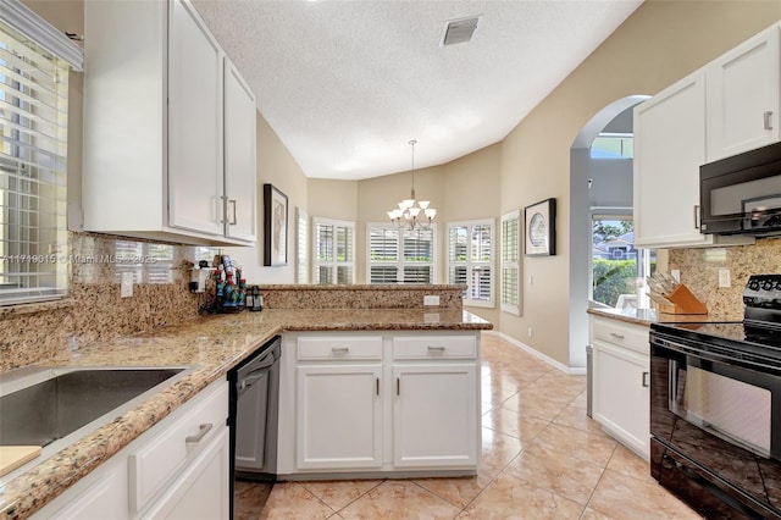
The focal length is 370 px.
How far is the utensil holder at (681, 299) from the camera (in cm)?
237.7
